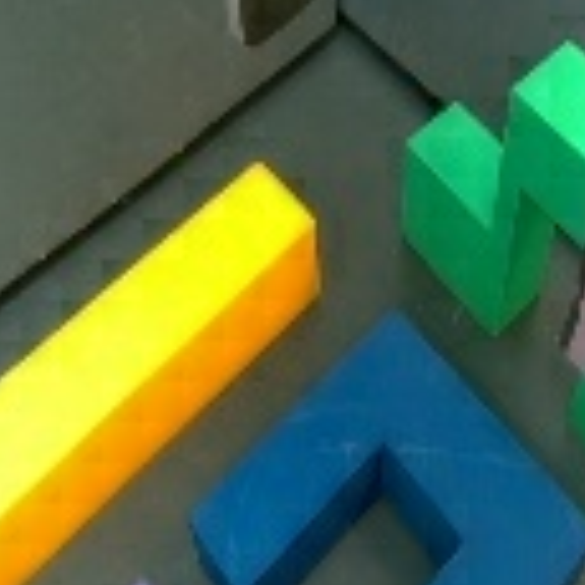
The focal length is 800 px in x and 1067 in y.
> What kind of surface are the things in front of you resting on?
They are resting on a flat, dark grey surface.
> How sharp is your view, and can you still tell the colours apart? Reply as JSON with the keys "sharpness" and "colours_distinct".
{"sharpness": "somewhat soft and low-resolution", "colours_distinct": true}
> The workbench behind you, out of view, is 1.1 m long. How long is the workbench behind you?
The workbench behind me is 1.1 m long.
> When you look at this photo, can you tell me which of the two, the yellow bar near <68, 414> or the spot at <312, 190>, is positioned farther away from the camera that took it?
spot at <312, 190>
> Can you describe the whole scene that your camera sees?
Several brightly coloured blocks lie on a dark grey surface: a long yellow bar on the left, a blue angular piece at the bottom and a green stepped piece at the upper right. Flat grey areas with dark edges fill the top of the view, and a small pinkish thing is partly visible at the right edge.
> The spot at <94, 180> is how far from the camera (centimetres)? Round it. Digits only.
37
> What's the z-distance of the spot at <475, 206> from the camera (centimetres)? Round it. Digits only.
31
